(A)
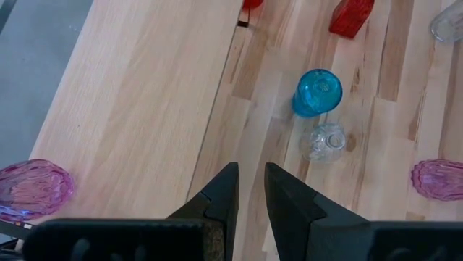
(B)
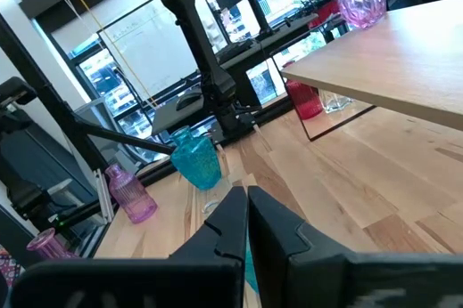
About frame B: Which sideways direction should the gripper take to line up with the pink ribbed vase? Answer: right
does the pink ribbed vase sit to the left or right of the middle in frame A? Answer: left
